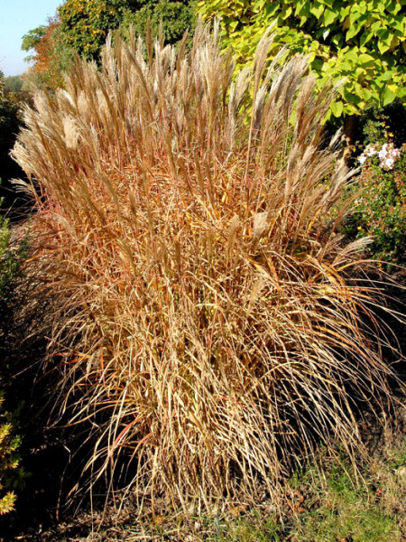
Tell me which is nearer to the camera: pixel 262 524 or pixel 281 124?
pixel 262 524

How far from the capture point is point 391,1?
3898 mm

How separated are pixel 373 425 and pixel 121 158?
88.0 inches

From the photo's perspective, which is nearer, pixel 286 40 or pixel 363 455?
pixel 363 455

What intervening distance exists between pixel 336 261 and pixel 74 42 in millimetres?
10314

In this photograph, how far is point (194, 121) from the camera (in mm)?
2703

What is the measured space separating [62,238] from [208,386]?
1.39 m

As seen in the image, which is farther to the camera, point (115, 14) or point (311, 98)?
point (115, 14)

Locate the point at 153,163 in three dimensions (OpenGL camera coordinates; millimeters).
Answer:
(-297, 652, -2711)

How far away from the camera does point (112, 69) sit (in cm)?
269

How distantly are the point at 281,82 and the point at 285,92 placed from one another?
5 centimetres

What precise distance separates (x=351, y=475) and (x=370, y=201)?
8.98 feet

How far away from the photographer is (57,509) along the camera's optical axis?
215 cm

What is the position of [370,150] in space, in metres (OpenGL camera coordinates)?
(1.89, 1.36, -5.05)

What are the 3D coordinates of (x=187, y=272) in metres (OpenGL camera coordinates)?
(-0.08, -0.01, -2.24)

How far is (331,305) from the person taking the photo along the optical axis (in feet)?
9.05

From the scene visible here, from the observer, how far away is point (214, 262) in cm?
226

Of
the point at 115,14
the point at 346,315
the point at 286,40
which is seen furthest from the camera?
the point at 115,14

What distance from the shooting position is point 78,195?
2439mm

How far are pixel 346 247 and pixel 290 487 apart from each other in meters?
1.22

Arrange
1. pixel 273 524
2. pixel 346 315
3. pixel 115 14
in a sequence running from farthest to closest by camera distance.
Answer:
pixel 115 14 > pixel 346 315 > pixel 273 524

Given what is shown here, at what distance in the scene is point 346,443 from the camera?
2.27 meters

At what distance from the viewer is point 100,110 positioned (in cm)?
260
